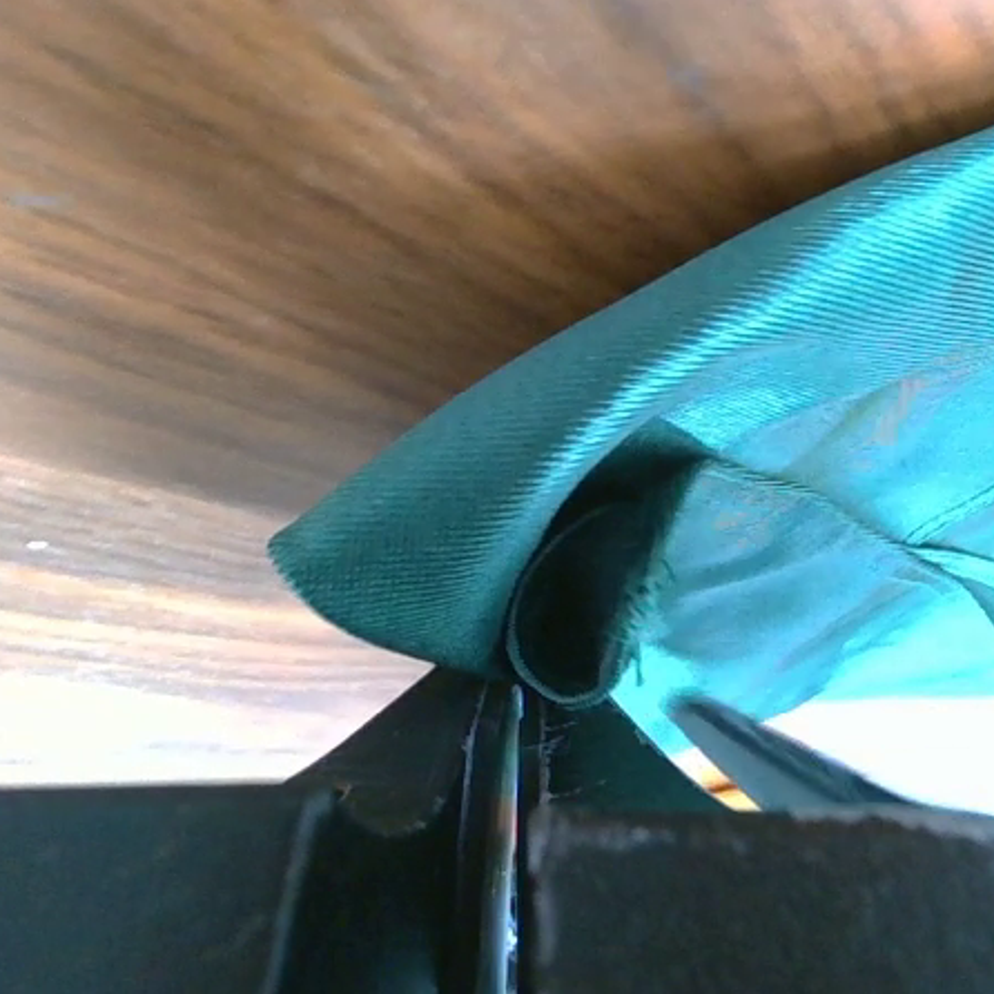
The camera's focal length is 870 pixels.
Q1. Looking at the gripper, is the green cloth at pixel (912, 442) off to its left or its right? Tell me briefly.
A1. right

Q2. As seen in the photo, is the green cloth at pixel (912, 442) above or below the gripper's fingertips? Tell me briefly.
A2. The green cloth at pixel (912, 442) appears above the gripper's fingertips in the photo.

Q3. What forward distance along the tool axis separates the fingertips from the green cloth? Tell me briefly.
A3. 2.5 centimeters forward.

